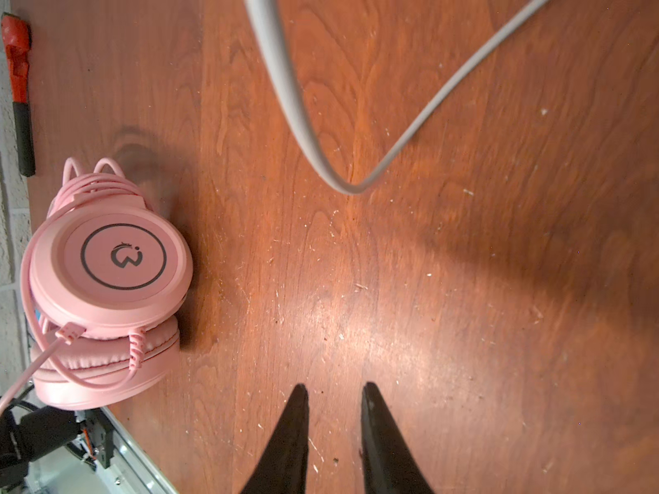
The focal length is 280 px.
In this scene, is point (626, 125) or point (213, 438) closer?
point (626, 125)

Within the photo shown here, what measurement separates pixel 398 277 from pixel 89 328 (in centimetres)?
20.5

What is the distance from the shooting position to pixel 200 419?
11.16 inches

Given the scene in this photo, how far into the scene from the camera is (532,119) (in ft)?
0.375

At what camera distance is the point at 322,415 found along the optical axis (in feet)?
0.646

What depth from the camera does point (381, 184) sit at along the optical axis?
154mm

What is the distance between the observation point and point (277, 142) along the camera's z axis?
18.9cm

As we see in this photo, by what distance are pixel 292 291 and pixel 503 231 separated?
134 millimetres

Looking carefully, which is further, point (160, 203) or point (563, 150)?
point (160, 203)

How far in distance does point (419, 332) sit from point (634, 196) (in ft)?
0.336

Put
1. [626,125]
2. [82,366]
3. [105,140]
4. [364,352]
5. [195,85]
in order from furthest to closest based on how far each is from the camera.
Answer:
[105,140]
[195,85]
[82,366]
[364,352]
[626,125]

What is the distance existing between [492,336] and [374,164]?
0.333ft

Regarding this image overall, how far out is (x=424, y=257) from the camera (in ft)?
0.478

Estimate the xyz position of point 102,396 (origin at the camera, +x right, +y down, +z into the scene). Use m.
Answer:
(-0.167, 0.103, 0.209)

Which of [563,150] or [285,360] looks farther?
[285,360]

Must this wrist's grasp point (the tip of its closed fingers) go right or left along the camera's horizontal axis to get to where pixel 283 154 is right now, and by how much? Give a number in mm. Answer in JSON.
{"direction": "left", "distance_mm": 31}

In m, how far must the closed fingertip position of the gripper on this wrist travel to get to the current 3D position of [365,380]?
0.087

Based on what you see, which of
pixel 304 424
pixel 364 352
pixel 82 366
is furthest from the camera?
pixel 82 366

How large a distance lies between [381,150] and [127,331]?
21.1 cm

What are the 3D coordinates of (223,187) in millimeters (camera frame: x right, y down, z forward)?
(-86, -45, 225)

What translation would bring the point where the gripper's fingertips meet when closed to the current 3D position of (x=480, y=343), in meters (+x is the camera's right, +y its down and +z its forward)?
(0.074, -0.004, 0.041)

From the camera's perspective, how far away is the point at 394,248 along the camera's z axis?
15.4 cm

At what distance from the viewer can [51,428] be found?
0.419 meters

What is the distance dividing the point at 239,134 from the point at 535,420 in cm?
23.7

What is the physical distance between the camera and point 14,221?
57.0 cm

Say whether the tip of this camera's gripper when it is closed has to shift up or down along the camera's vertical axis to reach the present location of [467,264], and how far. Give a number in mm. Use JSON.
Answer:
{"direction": "up", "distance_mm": 41}

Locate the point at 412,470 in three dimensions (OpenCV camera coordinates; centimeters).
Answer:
(1.8, 4.5, 6.1)
